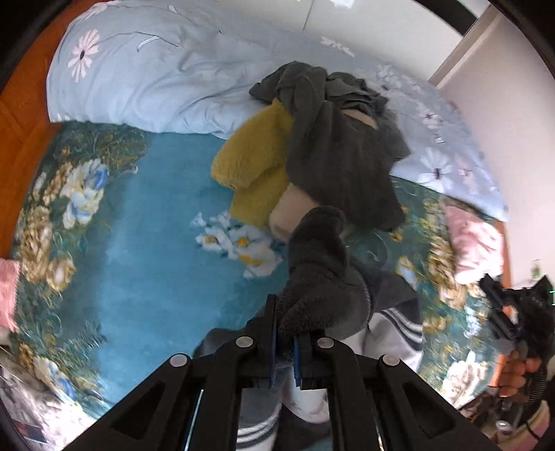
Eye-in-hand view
depth of the surface at <299, 203> Approx. 12.4 inches.
Quick one: the surface at <254, 255> nearer the lens than the surface at <425, 167>? Yes or no? Yes.
Tell me which of the surface at <190, 306> and the surface at <428, 232> sits nearer to the lens. The surface at <190, 306>.
Distance of the surface at <150, 116> from the lens? Approx. 15.6 inches.
What's the 3D distance the surface at <190, 306> to the surface at <210, 153>? Approx. 13.1 inches.
Estimate the true distance between the surface at <425, 167> and the surface at <150, 116>. Approx. 31.2 inches.
Need depth of the surface at <210, 153> from the camera. Approx. 17.5 inches.
